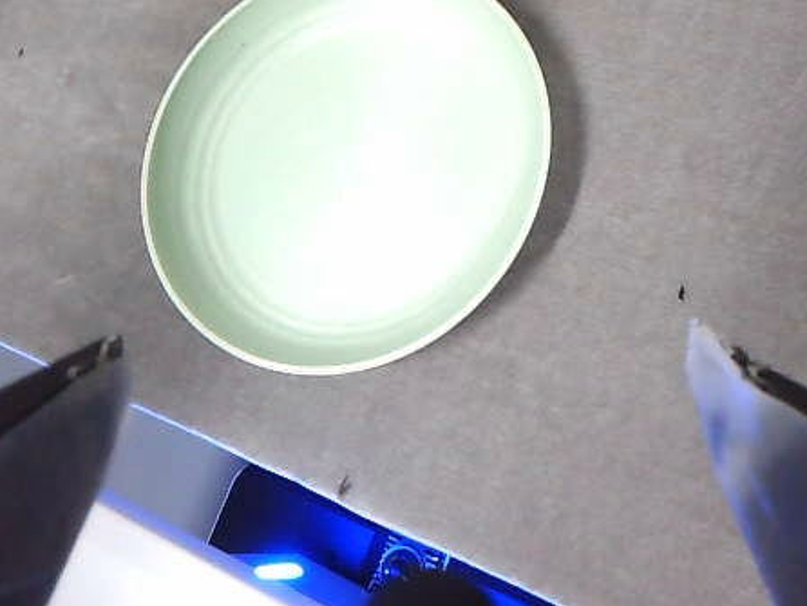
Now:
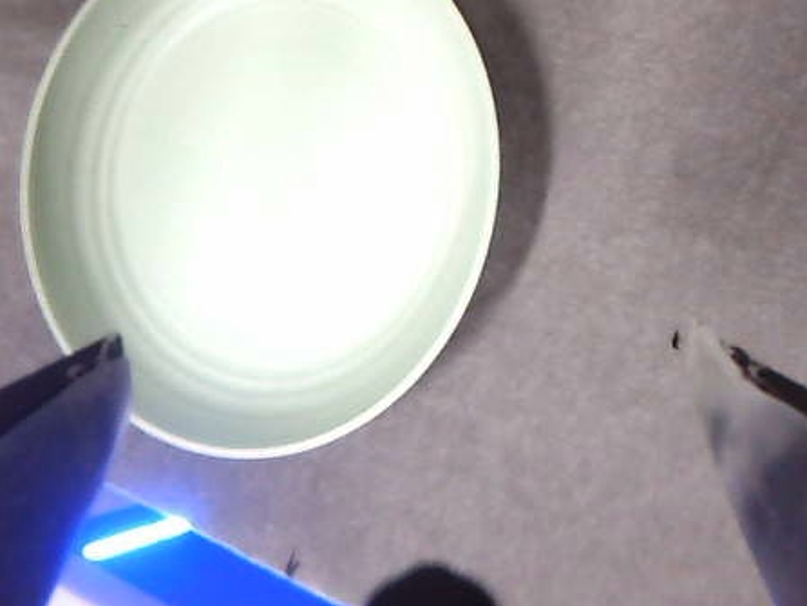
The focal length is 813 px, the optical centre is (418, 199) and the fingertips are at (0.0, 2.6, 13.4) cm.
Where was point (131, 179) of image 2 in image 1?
[234, 164]
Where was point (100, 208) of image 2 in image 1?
[203, 188]
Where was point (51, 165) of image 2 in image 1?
[172, 145]
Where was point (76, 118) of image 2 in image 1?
[198, 110]
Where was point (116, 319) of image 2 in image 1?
[209, 275]
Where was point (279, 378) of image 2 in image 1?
[348, 325]
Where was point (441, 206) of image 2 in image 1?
[495, 188]
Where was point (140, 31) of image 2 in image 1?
[256, 50]
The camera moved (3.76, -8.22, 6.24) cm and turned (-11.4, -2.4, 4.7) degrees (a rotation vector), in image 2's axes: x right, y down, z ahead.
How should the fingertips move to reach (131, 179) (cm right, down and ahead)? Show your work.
In image 1: (234, 164)
Lens distortion: small
Without the rotation = (234, 164) rotated by (11.4, 2.4, -4.7) degrees = (256, 14)
Disparity in y = 14 − 179 = -165 px
Pixels from centre = 14 − 199 = -185 px
Depth = (focal length × move down − pixels from centre × move ahead) ÷ disparity = (813 × (-8.22) − (-185) × 6.24) ÷ (-165) = (-6682.86 − (-1154.4)) ÷ (-165) = -5528.46 ÷ (-165) = 33.5 cm
Right of the camera = (x − centre x) × depth ÷ focal length = (131 − 418) × 33.5 ÷ 813 = -11.8 cm
Down from the camera = (y − centre y) × depth ÷ focal length = (179 − 199) × 33.5 ÷ 813 = -0.8 cm
From the fingertips = (right, down, depth) − fingertips = (-11.8, -0.8, 33.5) − (0.0, 2.6, 13.4) = (-11.8, -3.4, 20.1) cm
Between the fingers? no
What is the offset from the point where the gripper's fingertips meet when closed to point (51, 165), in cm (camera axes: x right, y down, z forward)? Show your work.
In image 1: (172, 145)
Lens distortion: small
Without the rotation = (172, 145) rotated by (11.4, 2.4, -4.7) degrees = (191, 0)
Disparity in y = 0 − 165 = -165 px
Pixels from centre = 0 − 199 = -199 px
Depth = (focal length × move down − pixels from centre × move ahead) ÷ disparity = (813 × (-8.22) − (-199) × 6.24) ÷ (-165) = (-6682.86 − (-1241.76)) ÷ (-165) = -5441.1 ÷ (-165) = 33.0 cm
Right of the camera = (x − centre x) × depth ÷ focal length = (51 − 418) × 33.0 ÷ 813 = -14.9 cm
Down from the camera = (y − centre y) × depth ÷ focal length = (165 − 199) × 33.0 ÷ 813 = -1.4 cm
From the fingertips = (right, down, depth) − fingertips = (-14.9, -1.4, 33.0) − (0.0, 2.6, 13.4) = (-14.9, -4.0, 19.6) cm
Between the fingers? no
